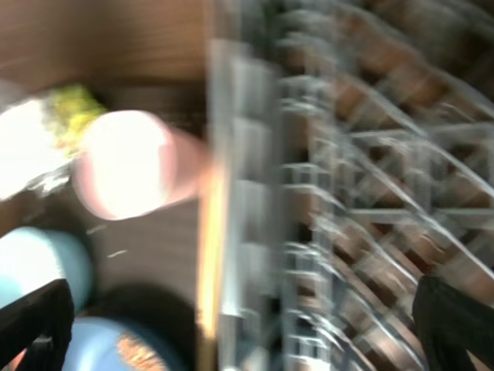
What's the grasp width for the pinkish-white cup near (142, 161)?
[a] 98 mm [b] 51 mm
a
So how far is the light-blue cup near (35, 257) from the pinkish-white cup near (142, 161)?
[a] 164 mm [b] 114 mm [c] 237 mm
c
